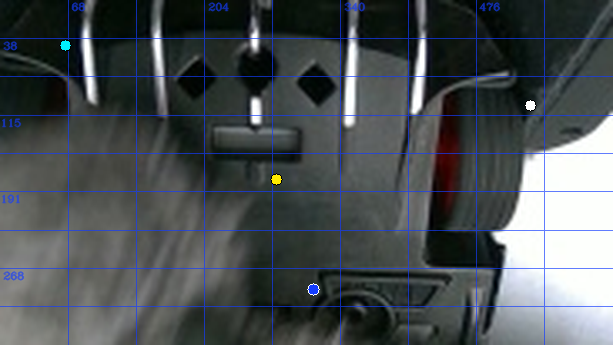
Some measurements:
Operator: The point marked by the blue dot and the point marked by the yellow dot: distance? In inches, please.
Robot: 0.6 inches
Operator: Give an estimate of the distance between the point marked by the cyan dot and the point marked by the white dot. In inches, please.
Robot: 2.0 inches
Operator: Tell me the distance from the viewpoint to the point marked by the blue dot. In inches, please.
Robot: 3.5 inches
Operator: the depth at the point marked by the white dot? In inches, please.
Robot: 3.1 inches
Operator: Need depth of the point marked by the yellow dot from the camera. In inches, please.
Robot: 3.2 inches
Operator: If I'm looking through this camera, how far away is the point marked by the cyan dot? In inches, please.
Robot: 3.1 inches
